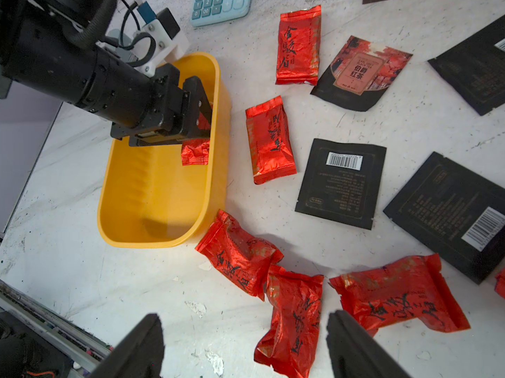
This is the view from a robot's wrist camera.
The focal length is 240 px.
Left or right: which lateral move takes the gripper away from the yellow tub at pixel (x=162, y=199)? right
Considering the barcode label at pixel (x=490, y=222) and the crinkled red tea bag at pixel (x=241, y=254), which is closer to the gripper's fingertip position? the crinkled red tea bag
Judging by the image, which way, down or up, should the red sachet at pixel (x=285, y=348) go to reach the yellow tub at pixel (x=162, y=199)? up
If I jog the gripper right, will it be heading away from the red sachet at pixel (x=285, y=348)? no
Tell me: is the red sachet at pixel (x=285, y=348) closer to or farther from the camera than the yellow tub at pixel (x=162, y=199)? closer
